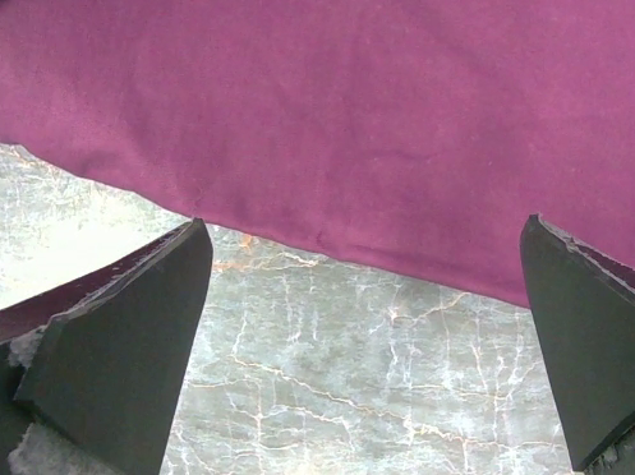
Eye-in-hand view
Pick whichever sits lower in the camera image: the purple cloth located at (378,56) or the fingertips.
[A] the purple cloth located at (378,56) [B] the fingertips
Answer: B
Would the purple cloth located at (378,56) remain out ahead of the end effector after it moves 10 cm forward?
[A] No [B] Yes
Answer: B
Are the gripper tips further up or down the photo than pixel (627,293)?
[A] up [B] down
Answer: A
